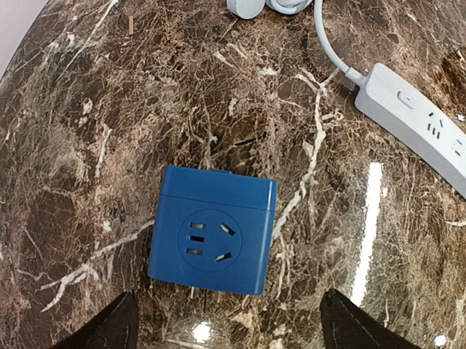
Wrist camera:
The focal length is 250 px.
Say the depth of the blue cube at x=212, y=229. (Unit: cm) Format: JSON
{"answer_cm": 12}

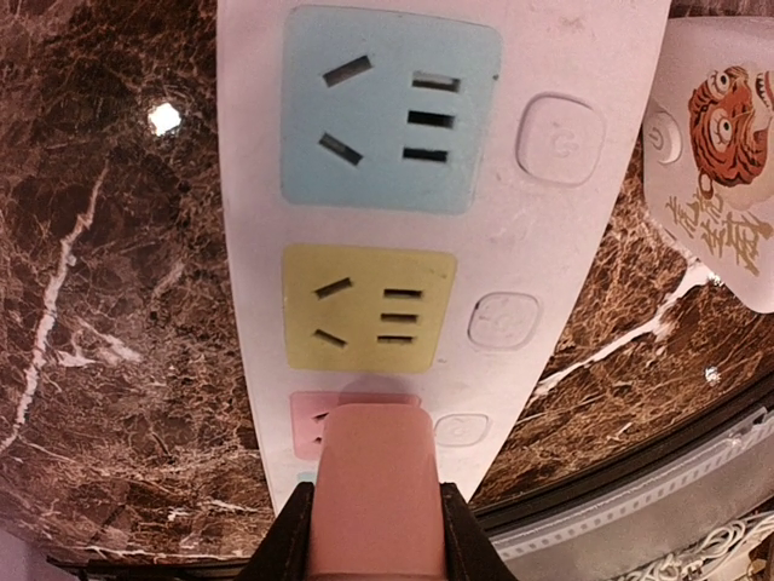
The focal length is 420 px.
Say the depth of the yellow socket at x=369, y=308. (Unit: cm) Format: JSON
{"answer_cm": 8}

